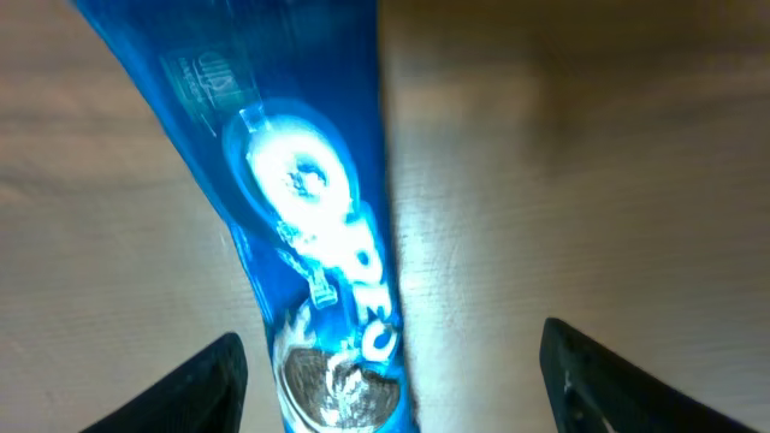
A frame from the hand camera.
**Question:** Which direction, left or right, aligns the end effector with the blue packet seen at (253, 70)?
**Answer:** left

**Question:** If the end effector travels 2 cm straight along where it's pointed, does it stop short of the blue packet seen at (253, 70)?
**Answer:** yes

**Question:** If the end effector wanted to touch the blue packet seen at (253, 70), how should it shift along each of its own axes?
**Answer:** left by 3.2 cm, then up by 6.4 cm, then forward by 3.0 cm

